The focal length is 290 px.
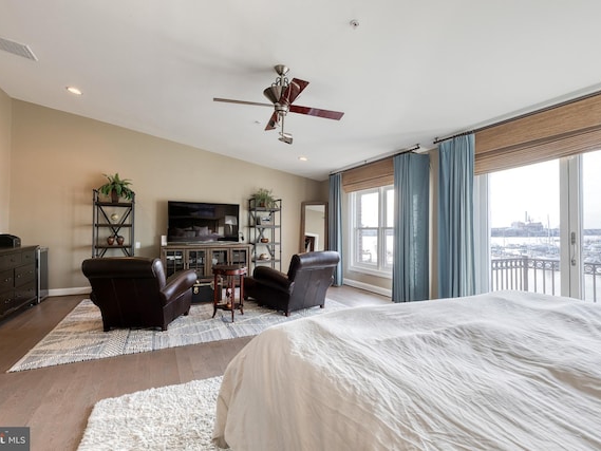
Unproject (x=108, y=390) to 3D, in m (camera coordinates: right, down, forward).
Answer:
(-1.42, 1.22, 2.10)

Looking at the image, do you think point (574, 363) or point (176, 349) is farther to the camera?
point (176, 349)

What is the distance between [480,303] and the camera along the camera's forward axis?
176 centimetres

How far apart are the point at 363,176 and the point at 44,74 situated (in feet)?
16.7

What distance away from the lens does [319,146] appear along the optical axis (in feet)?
16.2

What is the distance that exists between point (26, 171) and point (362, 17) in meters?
5.65

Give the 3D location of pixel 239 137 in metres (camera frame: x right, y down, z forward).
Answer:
(-1.07, -1.53, 5.01)

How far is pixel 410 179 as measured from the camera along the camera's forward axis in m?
4.54

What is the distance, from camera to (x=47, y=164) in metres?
4.79

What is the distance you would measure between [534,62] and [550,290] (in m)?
2.50

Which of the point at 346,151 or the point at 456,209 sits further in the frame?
the point at 346,151

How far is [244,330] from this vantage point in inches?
132

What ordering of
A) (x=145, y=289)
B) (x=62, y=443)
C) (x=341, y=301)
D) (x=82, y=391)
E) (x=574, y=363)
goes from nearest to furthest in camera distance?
(x=574, y=363)
(x=62, y=443)
(x=82, y=391)
(x=145, y=289)
(x=341, y=301)

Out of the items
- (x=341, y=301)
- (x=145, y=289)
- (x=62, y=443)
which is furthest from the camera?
(x=341, y=301)

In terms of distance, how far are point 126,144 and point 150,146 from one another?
410 mm

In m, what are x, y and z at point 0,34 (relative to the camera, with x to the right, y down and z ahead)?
(-3.08, -1.96, 2.89)

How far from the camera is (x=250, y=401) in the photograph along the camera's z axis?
1.17m

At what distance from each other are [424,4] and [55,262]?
6.18 meters

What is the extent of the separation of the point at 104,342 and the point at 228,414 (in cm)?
235

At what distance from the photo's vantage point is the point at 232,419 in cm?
125

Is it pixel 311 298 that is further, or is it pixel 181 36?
pixel 311 298

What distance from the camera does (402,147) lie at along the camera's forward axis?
4.64 m

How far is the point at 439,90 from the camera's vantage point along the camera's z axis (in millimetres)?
2878
